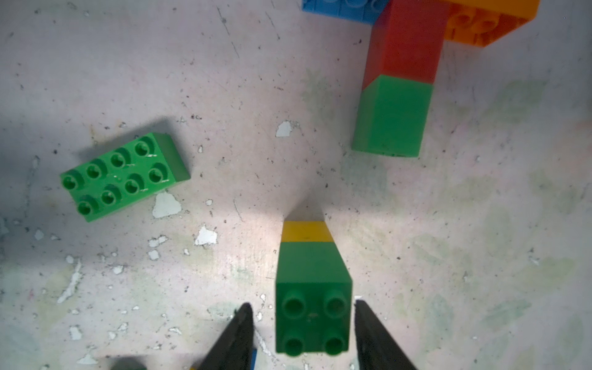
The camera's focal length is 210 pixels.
Is the fingertip distance to the green square lego brick at (140, 168) shorter than 60 mm? Yes or no?
Answer: No
